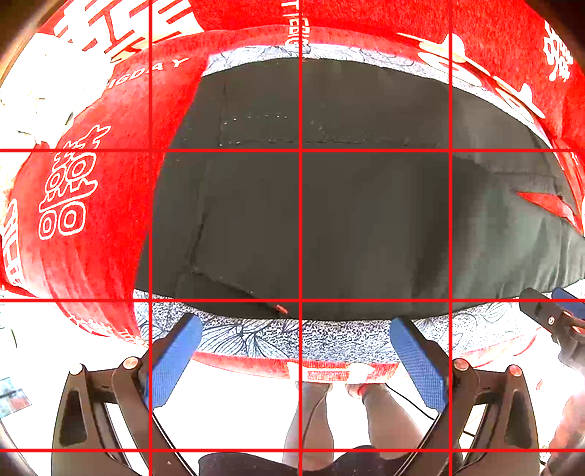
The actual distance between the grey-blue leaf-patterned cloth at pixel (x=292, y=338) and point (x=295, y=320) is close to 0.6in.
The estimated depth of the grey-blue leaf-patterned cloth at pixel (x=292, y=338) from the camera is 6.3in.
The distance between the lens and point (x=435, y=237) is 6.5in.
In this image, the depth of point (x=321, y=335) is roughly 6.3in.
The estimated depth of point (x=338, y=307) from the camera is 6.5in.
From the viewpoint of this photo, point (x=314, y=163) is 7.1in away.
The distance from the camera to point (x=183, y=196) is 7.3in.
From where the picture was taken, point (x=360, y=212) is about 6.7in away.
